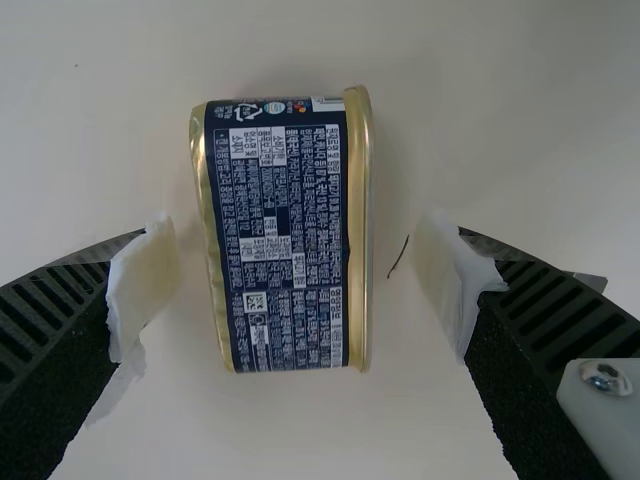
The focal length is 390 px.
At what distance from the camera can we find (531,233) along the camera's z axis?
0.183m

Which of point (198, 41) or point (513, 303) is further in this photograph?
point (198, 41)

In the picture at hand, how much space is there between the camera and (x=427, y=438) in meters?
0.218

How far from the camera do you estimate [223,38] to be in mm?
136

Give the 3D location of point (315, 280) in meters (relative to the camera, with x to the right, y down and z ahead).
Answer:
(-0.002, 0.012, 0.118)

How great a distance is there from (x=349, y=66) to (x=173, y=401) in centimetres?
16.7

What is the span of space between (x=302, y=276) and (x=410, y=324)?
0.092 metres

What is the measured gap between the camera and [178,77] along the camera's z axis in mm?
138

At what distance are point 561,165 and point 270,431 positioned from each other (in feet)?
0.617

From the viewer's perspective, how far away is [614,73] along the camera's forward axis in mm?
162

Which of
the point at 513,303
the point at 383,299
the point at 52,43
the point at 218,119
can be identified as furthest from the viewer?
the point at 383,299

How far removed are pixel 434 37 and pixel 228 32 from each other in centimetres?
7.6

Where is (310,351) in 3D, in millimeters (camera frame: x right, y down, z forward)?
(-3, 36, 127)

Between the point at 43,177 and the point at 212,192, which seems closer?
the point at 212,192

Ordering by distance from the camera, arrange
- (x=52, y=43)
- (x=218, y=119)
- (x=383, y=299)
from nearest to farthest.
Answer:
(x=218, y=119), (x=52, y=43), (x=383, y=299)

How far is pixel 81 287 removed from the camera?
0.087m

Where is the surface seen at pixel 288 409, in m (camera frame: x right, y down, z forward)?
(-0.016, 0.085, 0.196)

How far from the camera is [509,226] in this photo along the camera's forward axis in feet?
0.589

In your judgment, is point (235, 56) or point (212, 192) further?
point (235, 56)

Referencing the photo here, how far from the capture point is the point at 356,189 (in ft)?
0.362

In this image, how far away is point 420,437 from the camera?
0.710ft

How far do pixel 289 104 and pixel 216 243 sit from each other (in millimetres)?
43

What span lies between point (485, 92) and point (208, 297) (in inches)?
5.63
